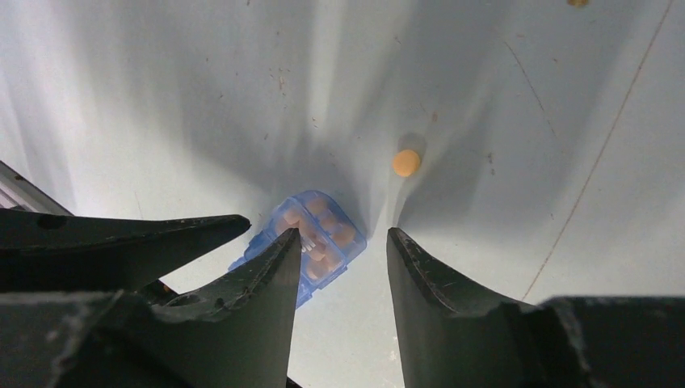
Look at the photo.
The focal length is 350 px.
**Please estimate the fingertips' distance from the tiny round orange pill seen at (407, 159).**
4.2 centimetres.

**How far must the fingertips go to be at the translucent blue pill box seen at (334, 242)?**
0.8 centimetres.

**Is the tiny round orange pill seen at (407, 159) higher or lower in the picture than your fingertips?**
Higher.

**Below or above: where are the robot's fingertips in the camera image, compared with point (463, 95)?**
Below.

